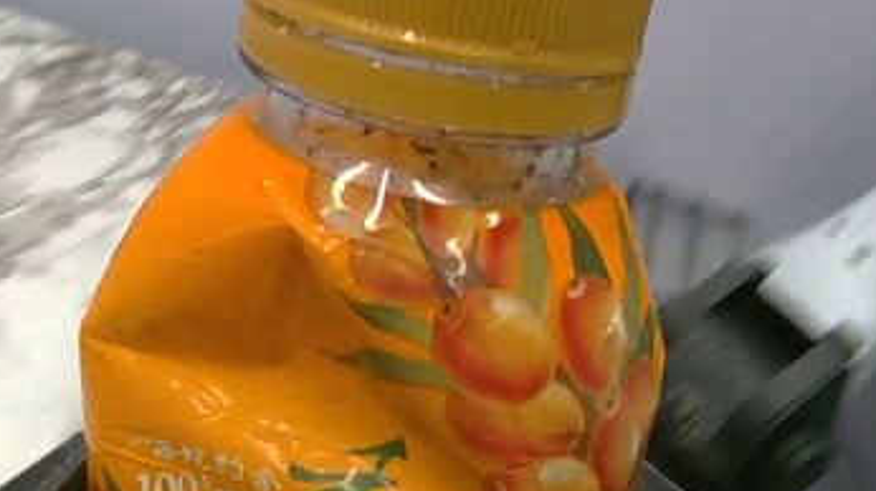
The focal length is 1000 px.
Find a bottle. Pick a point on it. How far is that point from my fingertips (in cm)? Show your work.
Where the fingertips would meet: at (348, 457), depth ≈ 14.9 cm
Bottle: at (370, 337), depth ≈ 9.2 cm
Forward = object depth - fingertip depth = 9.2 - 14.9 = -5.7 cm
Right of the fingertips ≈ 0.5 cm
Down from the fingertips ≈ -1.8 cm
Total distance = √(forward² + right² + down²) = √((-5.7)² + 0.5² + (-1.8)²) = 6.0 cm
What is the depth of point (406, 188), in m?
0.091
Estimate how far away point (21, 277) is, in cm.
53.7
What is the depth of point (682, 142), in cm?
69.4
